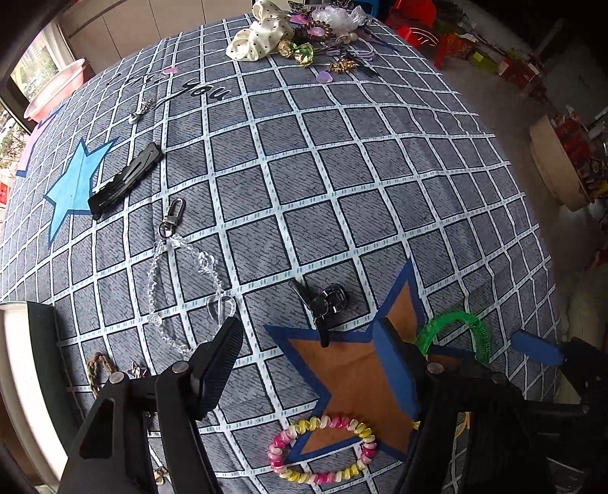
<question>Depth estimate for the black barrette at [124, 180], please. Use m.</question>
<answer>0.146 metres.</answer>
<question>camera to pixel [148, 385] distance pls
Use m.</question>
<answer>0.062 metres.</answer>
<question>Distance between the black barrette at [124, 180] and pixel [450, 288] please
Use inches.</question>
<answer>11.0 inches.</answer>
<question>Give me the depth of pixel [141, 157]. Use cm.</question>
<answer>15.0 centimetres.</answer>
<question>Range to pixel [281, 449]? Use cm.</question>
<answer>11.7 centimetres.</answer>
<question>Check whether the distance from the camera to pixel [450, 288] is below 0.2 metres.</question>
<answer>Yes.</answer>
